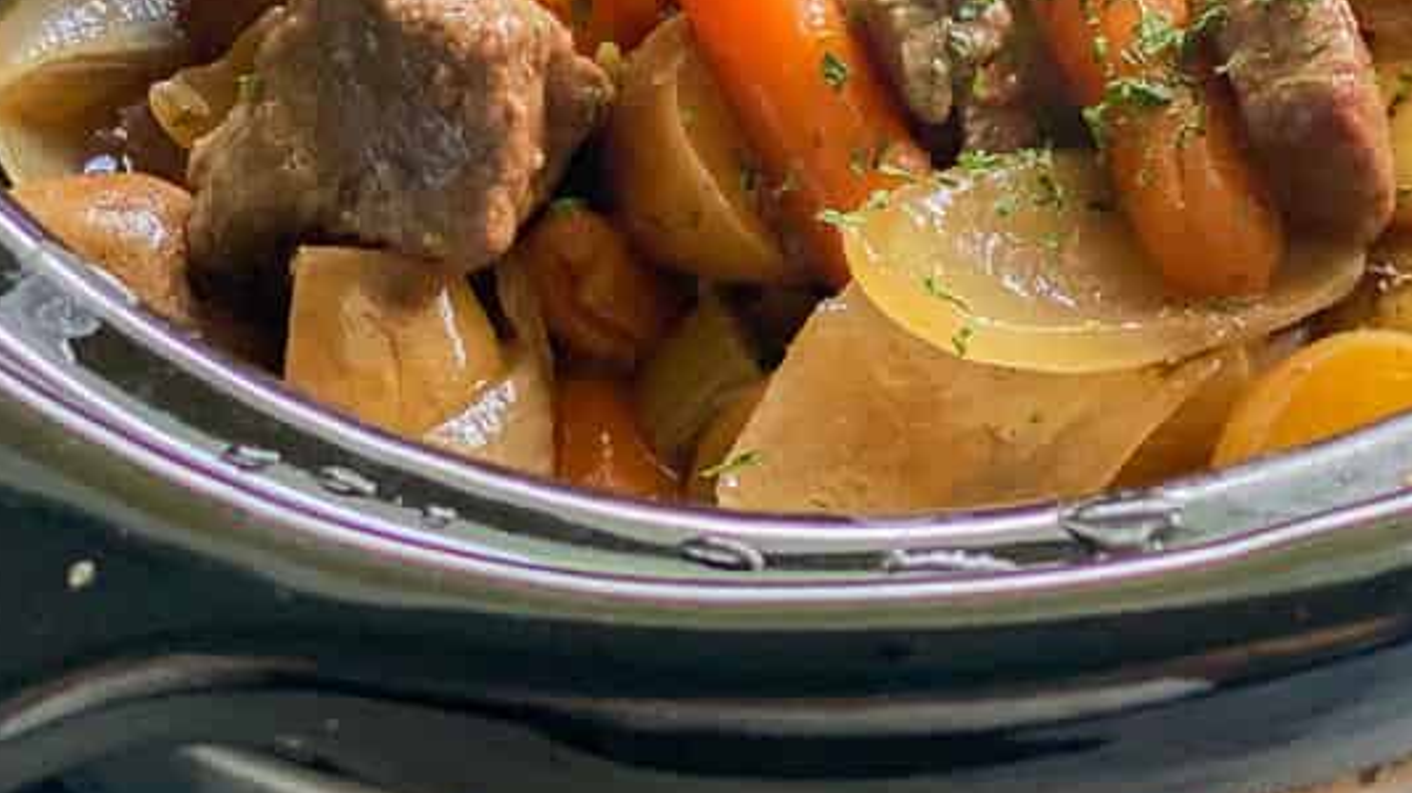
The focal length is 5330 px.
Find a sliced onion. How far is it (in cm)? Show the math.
Position in the image: (934, 421)
Endpoints: (744, 429), (1201, 389)
Span in the image = sqrt((1201 - 744)^2 + (429 - 389)^2) = 459 px
Physical span: about 4.3 cm
Depth = focal length * physical span / span in the image = 5330 * 4.3 / 459 = 49.9 cm
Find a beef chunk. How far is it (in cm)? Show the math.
Position in the image: (392, 114)
Endpoints: (191, 207), (572, 40)
Span in the image = sqrt((572 - 191)^2 + (207 - 40)^2) = 416 px
Physical span: about 4.1 cm
Depth = focal length * physical span / span in the image = 5330 * 4.1 / 416 = 52.5 cm
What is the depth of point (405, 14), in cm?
52.2
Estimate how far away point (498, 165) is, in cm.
52.1
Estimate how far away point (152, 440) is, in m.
0.444
